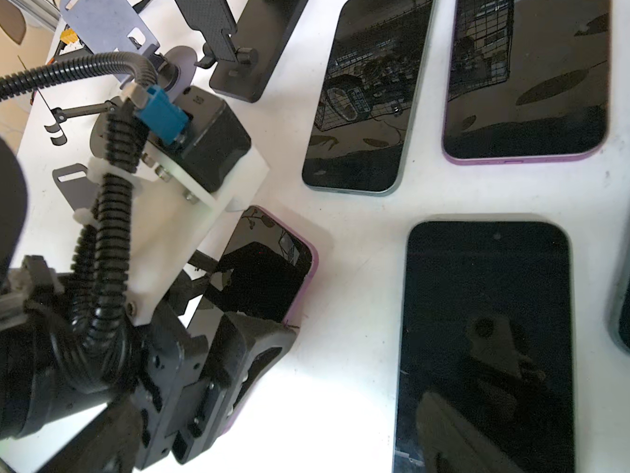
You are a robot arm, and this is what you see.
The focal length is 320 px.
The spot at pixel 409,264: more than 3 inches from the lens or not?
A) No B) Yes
B
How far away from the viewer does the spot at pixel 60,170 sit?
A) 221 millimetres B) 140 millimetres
A
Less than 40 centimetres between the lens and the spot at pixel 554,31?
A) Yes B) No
A
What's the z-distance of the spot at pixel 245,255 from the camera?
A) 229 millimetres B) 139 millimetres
A
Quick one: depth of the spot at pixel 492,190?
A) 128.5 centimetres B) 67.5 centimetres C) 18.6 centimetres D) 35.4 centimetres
C
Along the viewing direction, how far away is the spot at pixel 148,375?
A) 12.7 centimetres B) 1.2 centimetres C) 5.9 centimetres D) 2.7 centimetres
A
